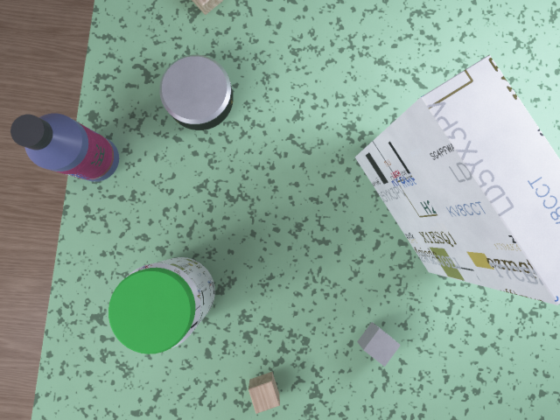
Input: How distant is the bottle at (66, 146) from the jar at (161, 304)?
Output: The vector from the jar at (161, 304) to the bottle at (66, 146) has a length of 182 mm.
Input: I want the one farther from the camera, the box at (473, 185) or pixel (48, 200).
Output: Of the box at (473, 185) and pixel (48, 200), the more remote from the camera is pixel (48, 200).
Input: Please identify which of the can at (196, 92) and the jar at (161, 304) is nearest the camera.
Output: Between the can at (196, 92) and the jar at (161, 304), the one more in the foreground is the jar.
